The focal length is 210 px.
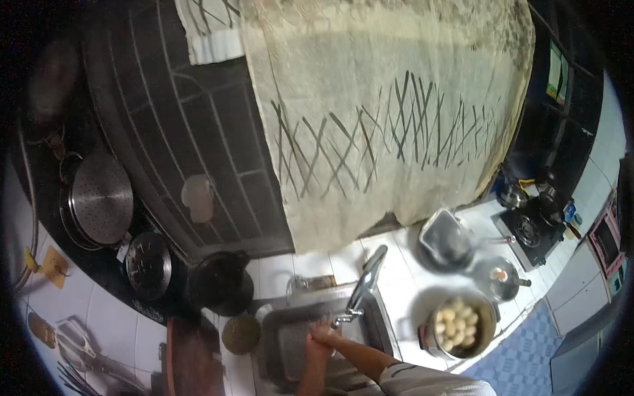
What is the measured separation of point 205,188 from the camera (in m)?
0.680

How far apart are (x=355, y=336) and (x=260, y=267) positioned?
52.1 centimetres

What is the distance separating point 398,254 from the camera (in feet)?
2.657

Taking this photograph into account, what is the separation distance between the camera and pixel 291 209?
0.606 m

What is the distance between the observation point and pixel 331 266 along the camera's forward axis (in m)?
0.801

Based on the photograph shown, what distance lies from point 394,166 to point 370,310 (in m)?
0.536

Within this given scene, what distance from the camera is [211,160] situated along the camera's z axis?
25.34 inches

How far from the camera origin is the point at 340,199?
24.70 inches

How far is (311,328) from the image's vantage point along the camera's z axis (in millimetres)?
566

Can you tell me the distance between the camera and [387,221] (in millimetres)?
912

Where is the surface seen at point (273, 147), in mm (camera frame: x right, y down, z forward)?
(-103, -119, 473)

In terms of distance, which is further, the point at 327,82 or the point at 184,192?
the point at 184,192

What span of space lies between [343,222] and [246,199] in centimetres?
37.5

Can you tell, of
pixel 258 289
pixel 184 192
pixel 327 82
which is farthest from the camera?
pixel 258 289

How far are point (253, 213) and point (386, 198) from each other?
52.1 centimetres

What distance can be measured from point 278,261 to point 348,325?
0.419 meters

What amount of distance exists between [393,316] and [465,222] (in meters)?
0.561

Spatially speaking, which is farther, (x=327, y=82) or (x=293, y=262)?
(x=293, y=262)

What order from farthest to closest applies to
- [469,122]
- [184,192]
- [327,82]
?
[184,192]
[469,122]
[327,82]

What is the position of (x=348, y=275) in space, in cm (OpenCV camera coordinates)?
(12.1, 30.0, 76.2)

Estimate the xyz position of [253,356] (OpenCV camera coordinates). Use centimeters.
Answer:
(-23.0, 56.1, 54.9)

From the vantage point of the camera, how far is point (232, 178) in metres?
0.713
